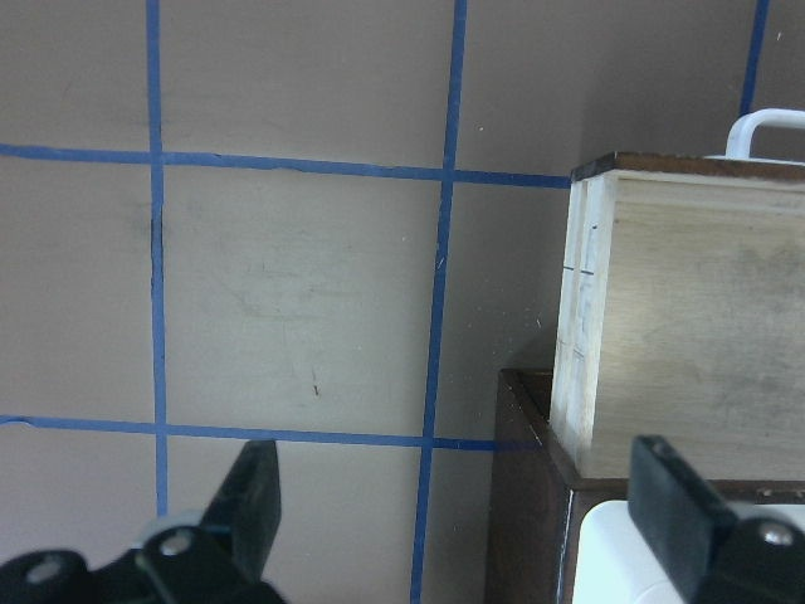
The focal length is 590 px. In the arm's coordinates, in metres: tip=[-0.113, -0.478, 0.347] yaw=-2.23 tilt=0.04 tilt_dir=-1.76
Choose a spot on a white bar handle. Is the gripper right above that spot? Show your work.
White bar handle: pixel (781, 118)
Spot straight below the gripper: (419, 270)
Gap right in the image ≈ 0.207 m
Gap up in the image ≈ 0.103 m
Image right, in the arm's axes = (cos(yaw), sin(yaw)) = (cos(-2.23), sin(-2.23)) = (-0.612, -0.790)
Image up, in the arm's axes = (-sin(yaw), cos(yaw)) = (0.790, -0.612)
Move = gap right · image right + gap up · image up = 0.207 · (-0.612, -0.790) + 0.103 · (0.790, -0.612) = (-0.045, -0.227) m
Goal = tip + move = (-0.113, -0.478) + (-0.045, -0.227) = (-0.158, -0.705) m
Distance to move = √((-0.045)² + (-0.227)²) = 0.231 m
Lined up (within 0.02 m)? 0.231 ≥ 0.02, so no
